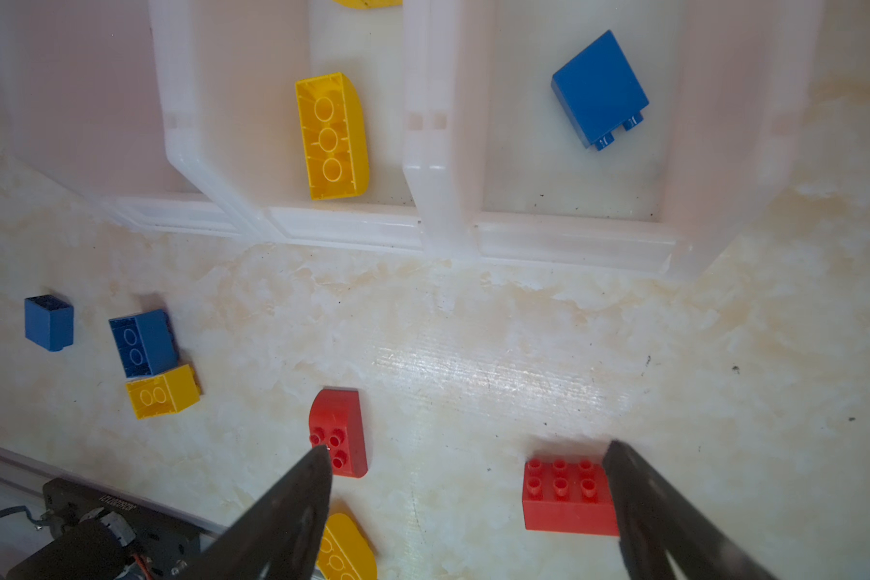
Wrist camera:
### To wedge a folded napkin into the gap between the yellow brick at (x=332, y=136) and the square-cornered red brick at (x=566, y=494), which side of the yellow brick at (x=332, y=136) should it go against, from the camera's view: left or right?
Right

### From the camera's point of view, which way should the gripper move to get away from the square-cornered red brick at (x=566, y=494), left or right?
Left

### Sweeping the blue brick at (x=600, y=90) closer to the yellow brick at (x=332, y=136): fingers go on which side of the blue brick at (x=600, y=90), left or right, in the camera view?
Right

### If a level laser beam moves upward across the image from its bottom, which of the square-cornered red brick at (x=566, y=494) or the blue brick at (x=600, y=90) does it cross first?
The square-cornered red brick

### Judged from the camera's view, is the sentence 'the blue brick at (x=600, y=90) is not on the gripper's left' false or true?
True

